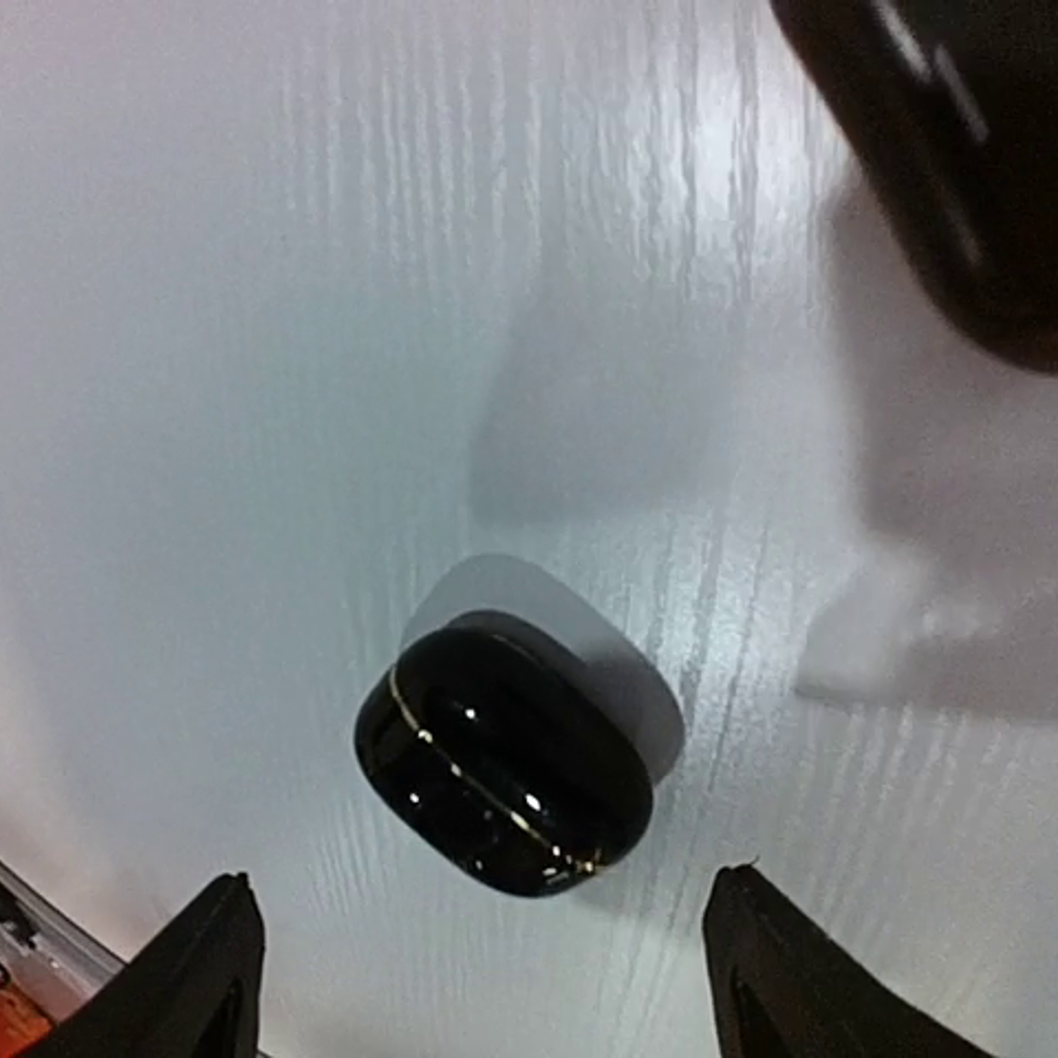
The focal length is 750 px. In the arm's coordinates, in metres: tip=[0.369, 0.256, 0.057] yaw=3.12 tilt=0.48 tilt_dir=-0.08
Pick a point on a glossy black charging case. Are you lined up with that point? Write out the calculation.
Glossy black charging case: at (483, 748)
Going straight down, the gripper lands at: (559, 797)
Gap right in the image: about -0.013 m
Gap up in the image: about 0.007 m
Image right, in the arm's axes = (cos(yaw), sin(yaw)) = (cos(3.12), sin(3.12)) = (-1.000, 0.022)
Image up, in the arm's axes = (-sin(yaw), cos(yaw)) = (-0.022, -1.000)
Move = gap right * image right + gap up * image up = -0.013 * (-1.000, 0.022) + 0.007 * (-0.022, -1.000) = (0.013, -0.007) m
Target = tip + move = (0.369, 0.256) + (0.013, -0.007) = (0.382, 0.249) m
Distance to move = sqrt(0.013^2 + (-0.007)^2) = 0.015 m
Lined up (within 0.02 m)? 0.015 < 0.02, so yes
